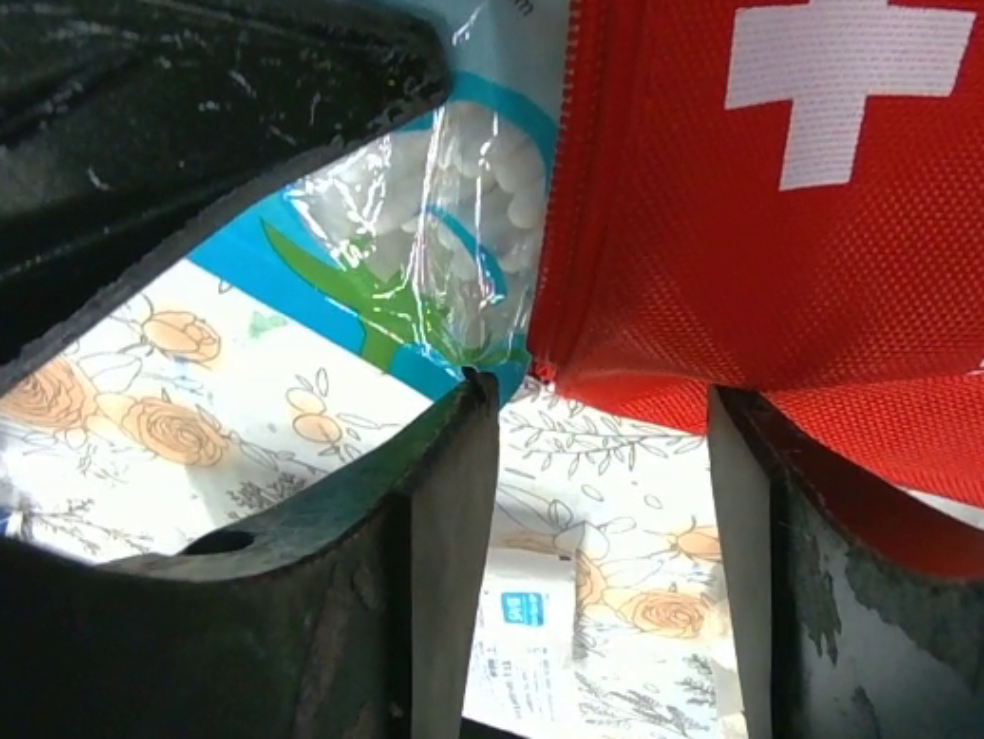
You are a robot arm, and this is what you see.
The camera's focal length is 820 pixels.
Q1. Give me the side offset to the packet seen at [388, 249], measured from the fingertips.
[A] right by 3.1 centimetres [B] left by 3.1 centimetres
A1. B

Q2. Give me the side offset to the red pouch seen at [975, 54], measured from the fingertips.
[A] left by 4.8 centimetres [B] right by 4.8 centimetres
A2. B

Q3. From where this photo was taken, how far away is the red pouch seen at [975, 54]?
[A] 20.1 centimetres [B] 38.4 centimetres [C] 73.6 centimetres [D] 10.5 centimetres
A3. D

